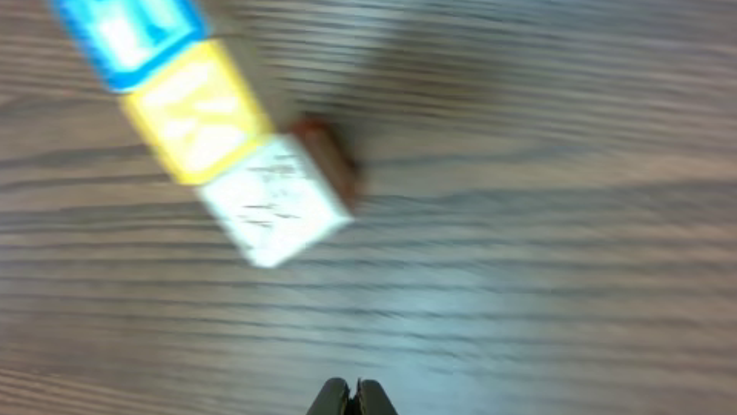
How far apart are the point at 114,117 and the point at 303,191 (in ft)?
0.267

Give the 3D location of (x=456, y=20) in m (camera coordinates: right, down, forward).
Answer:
(0.025, -0.053, 0.144)

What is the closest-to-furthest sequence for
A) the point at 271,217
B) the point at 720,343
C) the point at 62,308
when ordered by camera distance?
the point at 271,217 → the point at 720,343 → the point at 62,308

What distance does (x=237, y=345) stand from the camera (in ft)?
0.621

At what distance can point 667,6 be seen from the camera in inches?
5.37

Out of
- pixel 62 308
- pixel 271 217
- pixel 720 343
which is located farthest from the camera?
pixel 62 308

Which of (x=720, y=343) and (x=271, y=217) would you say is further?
(x=720, y=343)

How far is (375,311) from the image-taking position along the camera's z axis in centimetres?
17.7

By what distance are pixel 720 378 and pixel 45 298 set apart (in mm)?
251

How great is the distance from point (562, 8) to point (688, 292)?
3.78 inches

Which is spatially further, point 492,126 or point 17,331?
point 17,331

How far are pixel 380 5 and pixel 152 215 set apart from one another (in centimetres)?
10.7

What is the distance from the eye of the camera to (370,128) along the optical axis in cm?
15.7

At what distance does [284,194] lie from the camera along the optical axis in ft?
0.444

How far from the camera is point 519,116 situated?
5.89 inches

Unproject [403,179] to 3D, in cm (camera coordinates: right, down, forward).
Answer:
(1.1, -0.9, 16.0)

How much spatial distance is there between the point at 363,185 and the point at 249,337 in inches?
2.98

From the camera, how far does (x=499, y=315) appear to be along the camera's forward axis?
171mm

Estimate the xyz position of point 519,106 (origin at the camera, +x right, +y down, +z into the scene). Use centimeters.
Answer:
(4.4, -2.9, 14.9)

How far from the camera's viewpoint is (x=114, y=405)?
0.684 feet

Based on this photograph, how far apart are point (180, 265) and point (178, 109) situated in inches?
2.85

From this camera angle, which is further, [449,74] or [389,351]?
[389,351]

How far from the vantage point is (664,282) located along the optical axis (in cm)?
15.8
